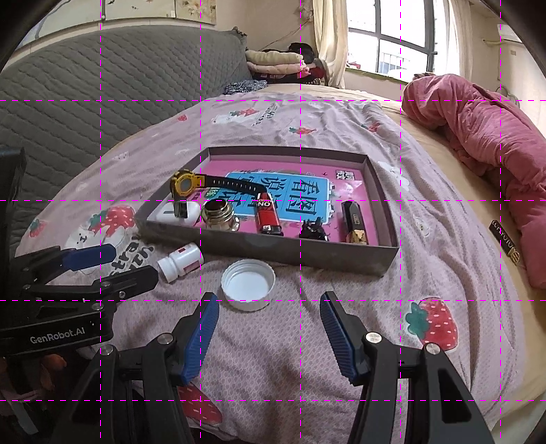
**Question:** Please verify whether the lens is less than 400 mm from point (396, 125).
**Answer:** Nope.

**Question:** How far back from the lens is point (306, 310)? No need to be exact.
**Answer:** 174 mm.

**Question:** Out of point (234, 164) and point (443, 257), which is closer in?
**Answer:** Point (443, 257).

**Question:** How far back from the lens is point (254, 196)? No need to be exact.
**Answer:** 293 mm.

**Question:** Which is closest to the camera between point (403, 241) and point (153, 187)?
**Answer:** Point (403, 241).

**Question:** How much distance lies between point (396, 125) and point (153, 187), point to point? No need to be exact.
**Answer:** 783 mm.

